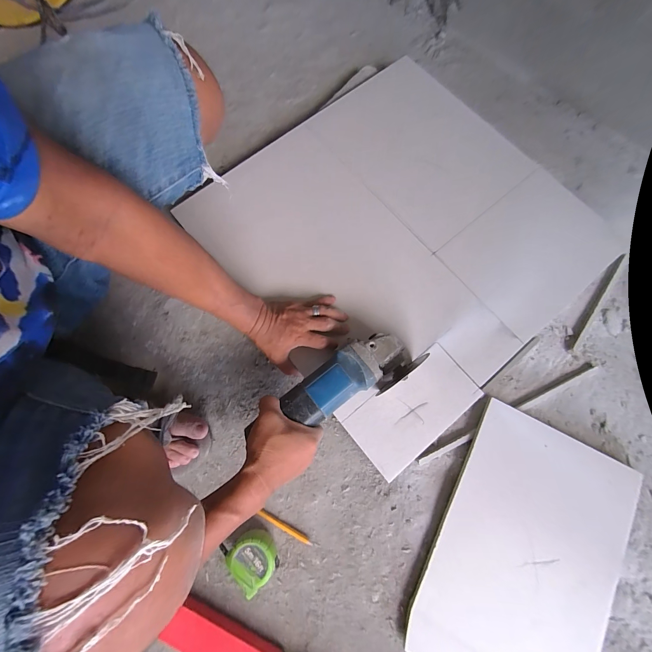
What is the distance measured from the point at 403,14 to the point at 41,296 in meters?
0.973

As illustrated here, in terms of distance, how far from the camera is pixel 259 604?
427 mm

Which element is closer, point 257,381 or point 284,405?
point 284,405

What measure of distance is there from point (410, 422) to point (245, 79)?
2.671 feet

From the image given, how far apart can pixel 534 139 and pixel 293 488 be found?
862 mm

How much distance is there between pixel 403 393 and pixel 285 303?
0.237 meters

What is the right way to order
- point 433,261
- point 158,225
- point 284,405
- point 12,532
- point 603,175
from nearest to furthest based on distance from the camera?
point 12,532, point 158,225, point 284,405, point 433,261, point 603,175

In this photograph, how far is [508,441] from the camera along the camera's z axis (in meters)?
0.471

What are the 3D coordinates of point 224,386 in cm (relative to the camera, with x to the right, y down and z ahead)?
(-17.5, 10.5, 51.1)

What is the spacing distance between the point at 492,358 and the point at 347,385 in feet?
0.820

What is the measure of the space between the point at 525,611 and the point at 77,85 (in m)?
0.805

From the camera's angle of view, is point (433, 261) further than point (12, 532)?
Yes

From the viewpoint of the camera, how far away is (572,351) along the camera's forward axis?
0.522 meters

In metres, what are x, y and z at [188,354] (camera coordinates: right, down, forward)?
(-0.243, 0.051, 0.525)

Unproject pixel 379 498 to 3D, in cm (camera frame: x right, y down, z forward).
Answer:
(8.4, 27.1, 46.7)

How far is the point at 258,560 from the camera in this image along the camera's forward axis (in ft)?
1.355

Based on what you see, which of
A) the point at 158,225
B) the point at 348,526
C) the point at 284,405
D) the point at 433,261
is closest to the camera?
the point at 158,225

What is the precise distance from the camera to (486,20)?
0.632m

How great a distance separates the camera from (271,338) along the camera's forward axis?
454 millimetres

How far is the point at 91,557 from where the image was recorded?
13.6 centimetres

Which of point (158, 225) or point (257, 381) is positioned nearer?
point (158, 225)

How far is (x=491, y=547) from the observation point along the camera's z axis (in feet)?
1.439

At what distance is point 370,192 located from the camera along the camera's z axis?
0.547 metres
